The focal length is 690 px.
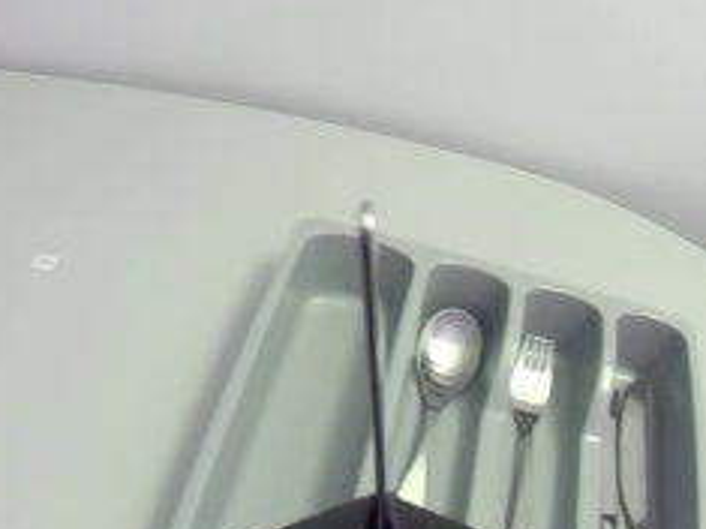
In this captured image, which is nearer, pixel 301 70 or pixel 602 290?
pixel 602 290

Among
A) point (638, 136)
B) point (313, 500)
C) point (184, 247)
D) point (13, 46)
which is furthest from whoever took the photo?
point (13, 46)

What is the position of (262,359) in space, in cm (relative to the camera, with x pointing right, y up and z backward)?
(-5.3, -5.5, -39.6)

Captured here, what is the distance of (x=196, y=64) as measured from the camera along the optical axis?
675 mm

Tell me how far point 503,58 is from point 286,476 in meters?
0.423

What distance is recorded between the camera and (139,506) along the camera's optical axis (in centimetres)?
35.9

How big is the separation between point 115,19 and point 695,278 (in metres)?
0.626

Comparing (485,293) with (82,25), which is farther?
(82,25)

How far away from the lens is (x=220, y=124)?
25.36 inches

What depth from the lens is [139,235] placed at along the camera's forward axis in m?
0.522

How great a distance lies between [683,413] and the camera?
0.397 metres

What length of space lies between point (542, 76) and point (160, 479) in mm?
475

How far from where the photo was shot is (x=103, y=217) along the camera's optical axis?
53.2 centimetres

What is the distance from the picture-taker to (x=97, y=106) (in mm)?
652

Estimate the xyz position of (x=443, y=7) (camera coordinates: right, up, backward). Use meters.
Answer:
(0.079, 0.234, -0.585)

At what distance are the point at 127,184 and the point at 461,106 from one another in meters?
0.318

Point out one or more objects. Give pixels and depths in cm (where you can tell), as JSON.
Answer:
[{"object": "knife", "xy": [368, 353]}, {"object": "organizer", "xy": [241, 413], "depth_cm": 37.3}]

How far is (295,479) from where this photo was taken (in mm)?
383
